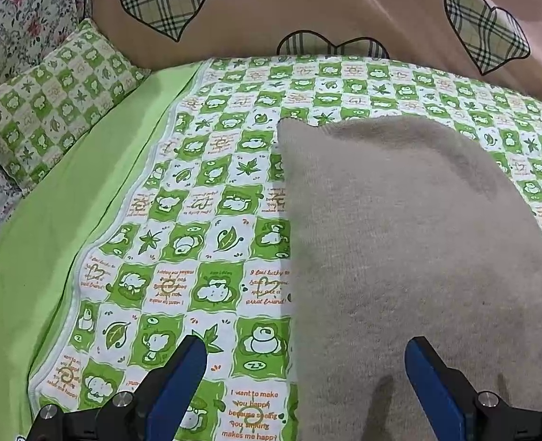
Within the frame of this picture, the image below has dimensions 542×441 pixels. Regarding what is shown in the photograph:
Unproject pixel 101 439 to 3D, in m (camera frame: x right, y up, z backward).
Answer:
(-0.047, -0.053, -0.050)

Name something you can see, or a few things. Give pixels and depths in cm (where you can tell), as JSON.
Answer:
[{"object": "small checked pillow", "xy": [56, 98]}, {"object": "grey-beige fuzzy knit garment", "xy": [411, 283], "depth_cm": 14.0}, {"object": "pink heart-print duvet", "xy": [359, 3]}]

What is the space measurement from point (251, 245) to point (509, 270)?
7.90 inches

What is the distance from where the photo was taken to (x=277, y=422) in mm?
145

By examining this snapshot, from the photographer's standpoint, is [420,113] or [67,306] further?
[420,113]

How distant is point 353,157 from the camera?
239 mm

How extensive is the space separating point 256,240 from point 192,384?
161 mm

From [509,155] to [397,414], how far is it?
389mm

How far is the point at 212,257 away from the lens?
0.242 m

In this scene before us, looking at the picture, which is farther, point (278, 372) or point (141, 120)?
point (141, 120)

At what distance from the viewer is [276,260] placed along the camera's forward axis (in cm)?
23.3

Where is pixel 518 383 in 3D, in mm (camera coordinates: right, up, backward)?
(142, -90, -103)

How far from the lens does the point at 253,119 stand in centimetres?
37.0

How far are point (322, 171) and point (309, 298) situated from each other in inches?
4.05

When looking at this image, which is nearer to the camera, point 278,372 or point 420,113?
point 278,372

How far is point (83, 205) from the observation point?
12.51 inches

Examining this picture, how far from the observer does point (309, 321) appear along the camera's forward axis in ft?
0.493

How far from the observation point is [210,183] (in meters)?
0.308
